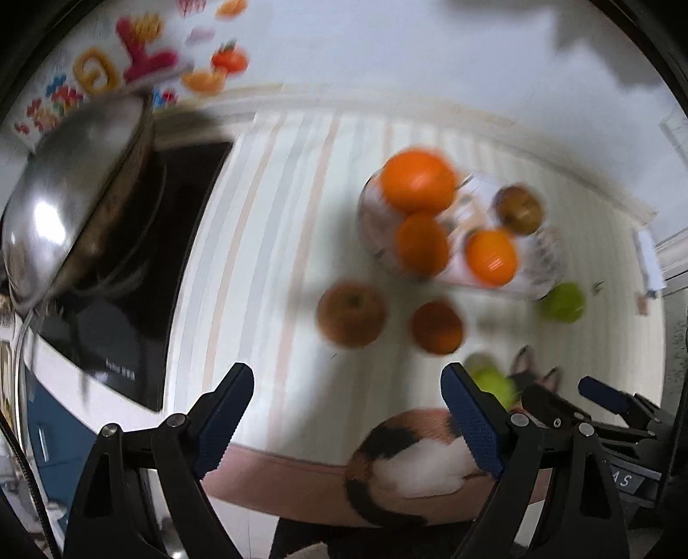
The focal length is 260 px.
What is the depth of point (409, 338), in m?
0.265
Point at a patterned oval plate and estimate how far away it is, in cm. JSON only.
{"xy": [542, 254], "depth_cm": 27.8}
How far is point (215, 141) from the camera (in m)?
0.331
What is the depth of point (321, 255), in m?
0.287
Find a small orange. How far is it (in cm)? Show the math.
Position in the image: (437, 326)
Endpoints: (414, 342), (459, 316)
Apparent size = sqrt((459 - 414)^2 + (342 - 316)^2) = 52 px
True size: about 4.7 cm
Distance from the camera = focal length * true size / apparent size = 260 * 4.7 / 52 = 23.5 cm
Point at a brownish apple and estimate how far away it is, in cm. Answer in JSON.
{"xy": [518, 209], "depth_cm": 24.2}
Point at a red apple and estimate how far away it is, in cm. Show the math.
Position in the image: (351, 313)
Endpoints: (317, 308), (385, 321)
Apparent size = sqrt((385 - 317)^2 + (321 - 308)^2) = 69 px
True size: about 6.0 cm
Distance from the camera = focal length * true size / apparent size = 260 * 6.0 / 69 = 22.6 cm
